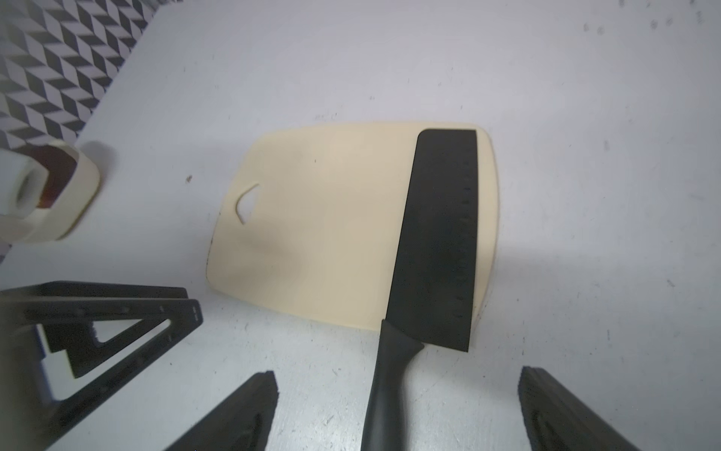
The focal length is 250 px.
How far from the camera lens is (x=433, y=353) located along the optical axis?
18.6 centimetres

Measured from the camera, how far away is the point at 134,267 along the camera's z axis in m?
0.297

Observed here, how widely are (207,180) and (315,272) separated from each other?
0.199m

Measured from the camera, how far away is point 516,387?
6.56 inches

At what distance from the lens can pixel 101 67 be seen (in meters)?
0.497

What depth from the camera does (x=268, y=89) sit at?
35.3cm

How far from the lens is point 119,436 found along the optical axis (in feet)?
0.758

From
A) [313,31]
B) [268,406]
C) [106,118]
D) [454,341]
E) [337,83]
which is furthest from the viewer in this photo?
[106,118]

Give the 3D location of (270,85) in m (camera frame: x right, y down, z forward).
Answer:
(-0.137, -0.192, 0.356)

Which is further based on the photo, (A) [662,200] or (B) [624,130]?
(B) [624,130]

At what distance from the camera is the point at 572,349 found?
16.6cm

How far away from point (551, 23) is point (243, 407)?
390mm

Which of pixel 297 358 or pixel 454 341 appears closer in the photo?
pixel 454 341

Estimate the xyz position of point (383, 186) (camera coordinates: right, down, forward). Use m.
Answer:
(0.016, -0.039, 0.245)

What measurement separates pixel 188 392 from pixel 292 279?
13.1 centimetres

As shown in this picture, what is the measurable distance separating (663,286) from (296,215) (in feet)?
0.944

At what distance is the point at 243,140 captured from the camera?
327 mm

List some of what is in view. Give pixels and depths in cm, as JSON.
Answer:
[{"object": "table", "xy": [556, 226], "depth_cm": 19.4}]
